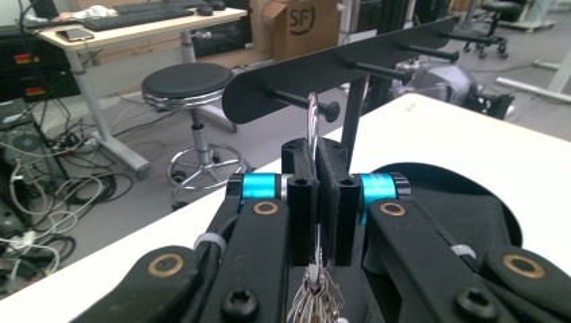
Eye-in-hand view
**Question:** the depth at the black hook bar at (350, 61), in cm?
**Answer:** 18.1 cm.

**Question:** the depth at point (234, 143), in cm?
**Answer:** 159.7 cm.

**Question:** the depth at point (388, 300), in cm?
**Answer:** 7.1 cm.

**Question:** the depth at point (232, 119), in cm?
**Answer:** 14.1 cm.

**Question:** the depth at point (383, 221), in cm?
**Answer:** 6.8 cm.

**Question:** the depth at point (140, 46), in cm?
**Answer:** 147.3 cm.

